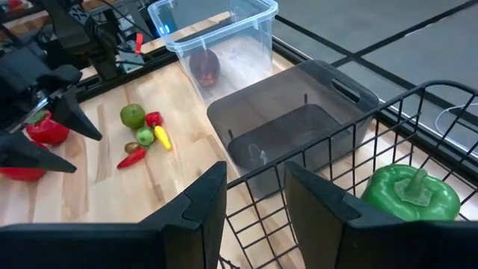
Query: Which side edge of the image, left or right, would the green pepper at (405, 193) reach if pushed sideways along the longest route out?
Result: left
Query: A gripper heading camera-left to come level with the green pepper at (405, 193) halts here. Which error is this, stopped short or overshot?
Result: overshot
